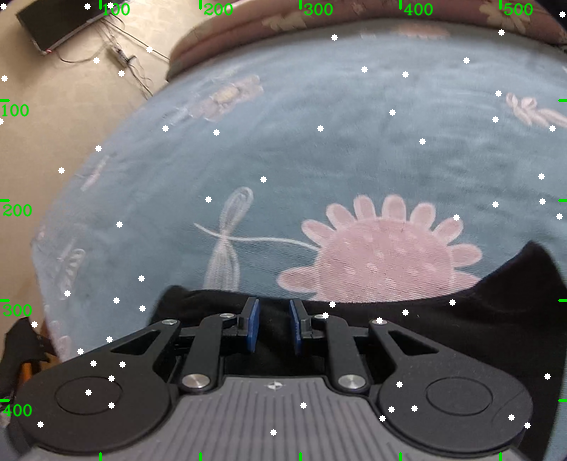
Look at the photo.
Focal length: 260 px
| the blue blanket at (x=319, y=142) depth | 28 centimeters |
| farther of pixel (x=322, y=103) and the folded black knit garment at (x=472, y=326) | pixel (x=322, y=103) |
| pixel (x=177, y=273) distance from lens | 25 centimeters |
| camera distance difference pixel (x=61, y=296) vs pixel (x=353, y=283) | 18 centimeters |
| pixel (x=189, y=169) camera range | 35 centimeters |
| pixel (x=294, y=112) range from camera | 33 centimeters |
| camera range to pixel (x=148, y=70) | 138 centimeters |
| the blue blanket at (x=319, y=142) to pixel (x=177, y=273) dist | 21 centimeters |
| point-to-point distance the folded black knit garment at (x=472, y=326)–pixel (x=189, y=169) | 37 centimeters |
